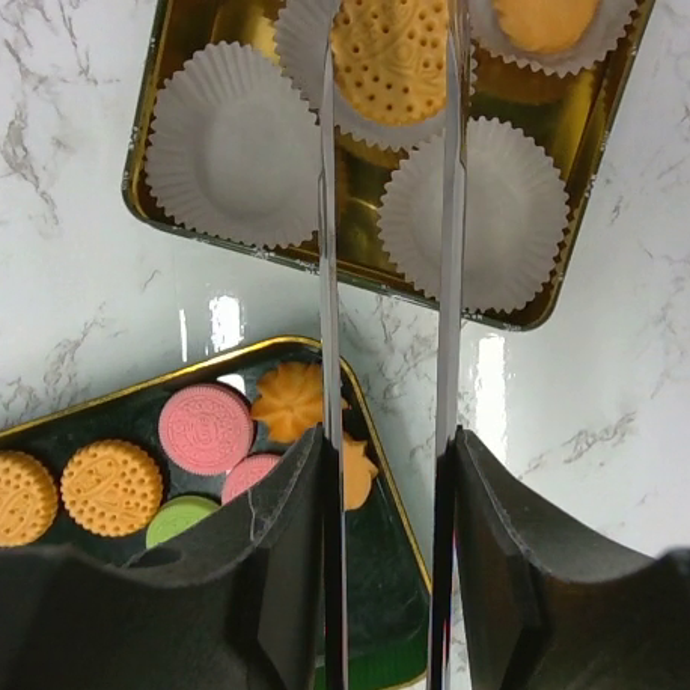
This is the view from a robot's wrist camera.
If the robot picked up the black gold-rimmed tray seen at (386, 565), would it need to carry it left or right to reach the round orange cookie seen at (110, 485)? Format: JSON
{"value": "left"}
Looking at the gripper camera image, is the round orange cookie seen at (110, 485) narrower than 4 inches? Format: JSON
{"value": true}
